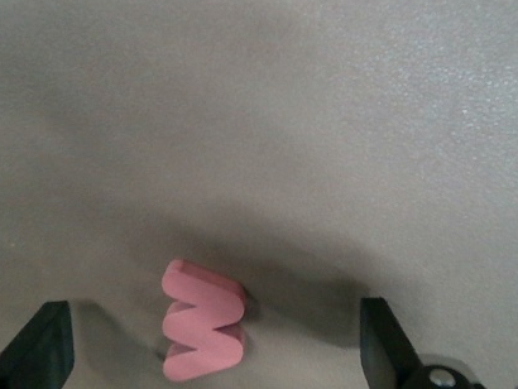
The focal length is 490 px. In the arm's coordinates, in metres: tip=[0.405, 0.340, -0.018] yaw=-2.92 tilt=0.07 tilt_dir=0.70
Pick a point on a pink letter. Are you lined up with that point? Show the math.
Pink letter: pixel (202, 323)
Spot straight below the gripper: (216, 306)
Error right in the picture: about -0.002 m
Error up in the picture: about 0.006 m, after correcting for the viewing angle (in raw pixels, the point is below the landing spot)
Picture right, in the arm's axes = (cos(yaw), sin(yaw)) = (cos(-2.92), sin(-2.92)) = (-0.976, -0.220)
Picture up, in the arm's axes = (-sin(yaw), cos(yaw)) = (0.220, -0.976)
Move = error right * picture right + error up * picture up = -0.002 * (-0.976, -0.220) + 0.006 * (0.220, -0.976) = (0.003, -0.005) m
Goal = tip + move = (0.405, 0.340) + (0.003, -0.005) = (0.408, 0.335) m
Length of the move = sqrt(0.003^2 + (-0.005)^2) = 0.006 m
Lined up (within 0.02 m)? 0.006 < 0.02, so yes
